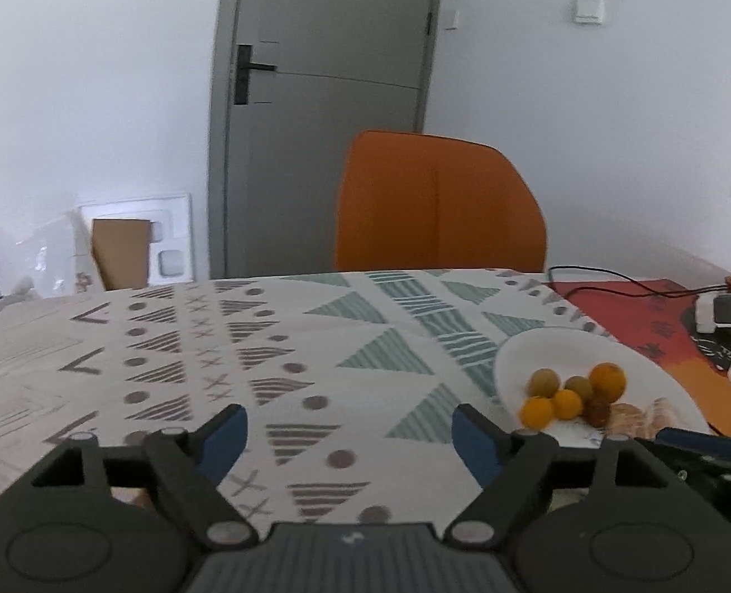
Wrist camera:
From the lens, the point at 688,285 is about 0.716 m away.
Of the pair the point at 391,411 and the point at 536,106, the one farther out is the point at 536,106.
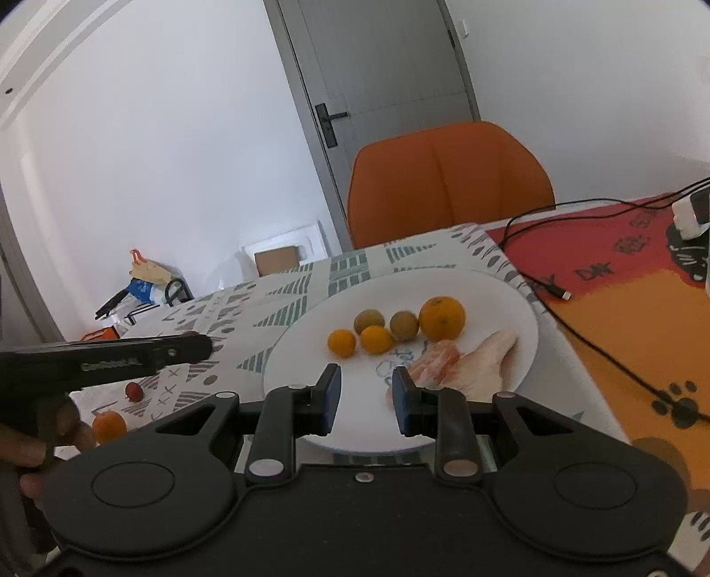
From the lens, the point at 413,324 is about 0.266 m away.
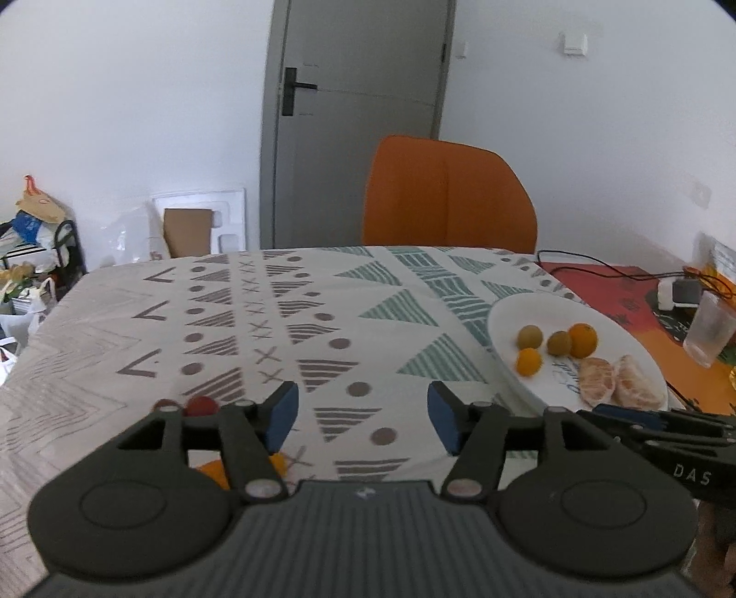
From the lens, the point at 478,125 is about 1.302 m away.
